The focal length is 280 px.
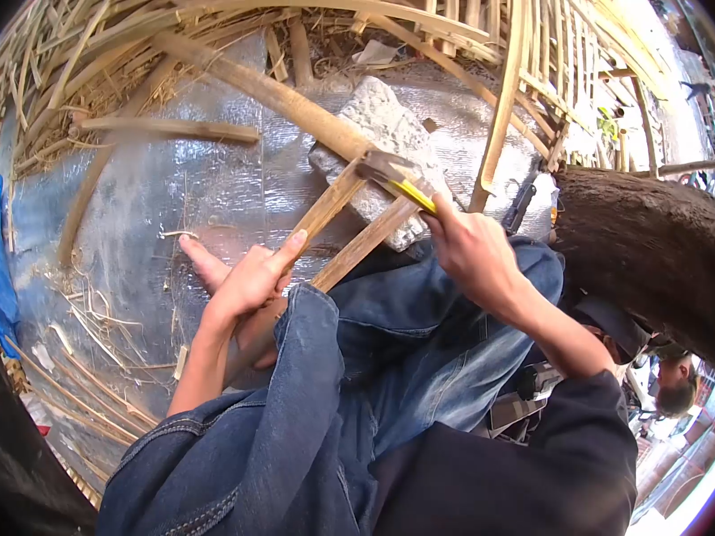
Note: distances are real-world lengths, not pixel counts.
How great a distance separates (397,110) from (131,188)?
461 mm

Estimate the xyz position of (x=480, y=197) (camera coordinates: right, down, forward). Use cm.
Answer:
(20.3, -11.6, 41.0)

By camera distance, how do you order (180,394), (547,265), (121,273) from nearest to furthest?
(180,394), (547,265), (121,273)

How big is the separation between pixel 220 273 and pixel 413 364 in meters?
0.30

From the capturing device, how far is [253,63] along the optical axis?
34.8 centimetres

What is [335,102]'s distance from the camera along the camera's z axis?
38.6 centimetres

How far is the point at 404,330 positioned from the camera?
351 mm

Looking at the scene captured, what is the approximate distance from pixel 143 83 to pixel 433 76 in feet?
1.83

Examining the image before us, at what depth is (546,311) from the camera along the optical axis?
0.25 meters

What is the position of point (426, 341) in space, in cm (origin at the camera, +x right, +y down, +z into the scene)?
(9.5, 10.1, 35.8)

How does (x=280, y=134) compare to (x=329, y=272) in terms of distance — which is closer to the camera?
(x=329, y=272)

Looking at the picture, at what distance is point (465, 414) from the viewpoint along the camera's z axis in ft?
1.22

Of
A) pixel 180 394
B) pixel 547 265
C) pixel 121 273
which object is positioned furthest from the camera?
pixel 121 273

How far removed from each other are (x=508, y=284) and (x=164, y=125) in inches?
21.18

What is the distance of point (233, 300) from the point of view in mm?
269

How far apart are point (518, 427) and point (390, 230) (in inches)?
22.34

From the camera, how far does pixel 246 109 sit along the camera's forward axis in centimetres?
36.1

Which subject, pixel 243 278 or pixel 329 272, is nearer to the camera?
pixel 243 278

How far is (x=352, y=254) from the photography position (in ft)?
1.09

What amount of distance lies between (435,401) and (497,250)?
244 mm

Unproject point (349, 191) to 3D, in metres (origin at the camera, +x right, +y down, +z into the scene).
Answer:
(-0.010, -0.092, 0.321)

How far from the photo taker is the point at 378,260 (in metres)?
0.38

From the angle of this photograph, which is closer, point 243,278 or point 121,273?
point 243,278
